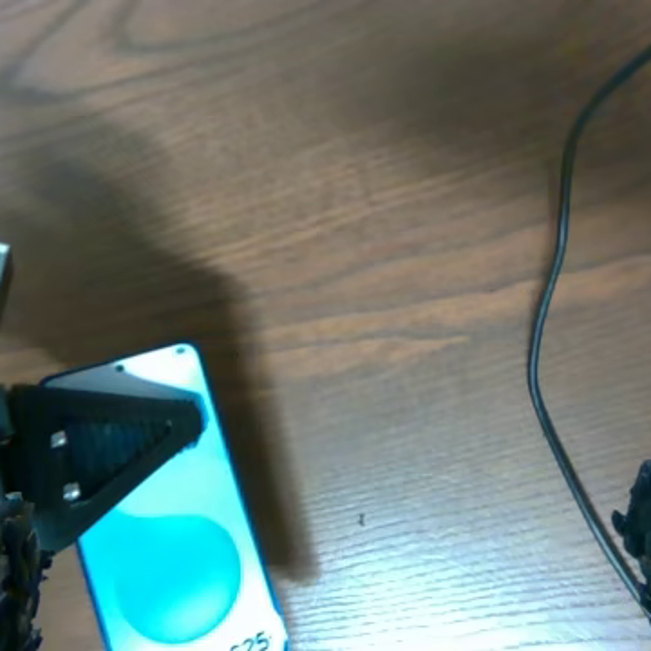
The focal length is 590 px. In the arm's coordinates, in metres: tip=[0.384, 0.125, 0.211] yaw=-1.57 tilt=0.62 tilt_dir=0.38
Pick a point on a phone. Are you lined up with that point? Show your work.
Phone: at (169, 554)
Spot straight below the gripper: (421, 449)
Offset right in the image ≈ -0.108 m
Offset up in the image ≈ -0.045 m
Image right, in the arm's axes = (cos(yaw), sin(yaw)) = (cos(-1.57), sin(-1.57)) = (0.001, -1.000)
Image up, in the arm's axes = (-sin(yaw), cos(yaw)) = (1.000, 0.001)
Move = offset right × image right + offset up × image up = -0.108 × (0.001, -1.000) + (-0.045) × (1.000, 0.001) = (-0.045, 0.108) m
New position = tip + move = (0.384, 0.125) + (-0.045, 0.108) = (0.339, 0.233) m
Distance to move = √((-0.045)² + 0.108²) = 0.117 m
Lined up (within 0.02 m)? 0.117 ≥ 0.02, so no
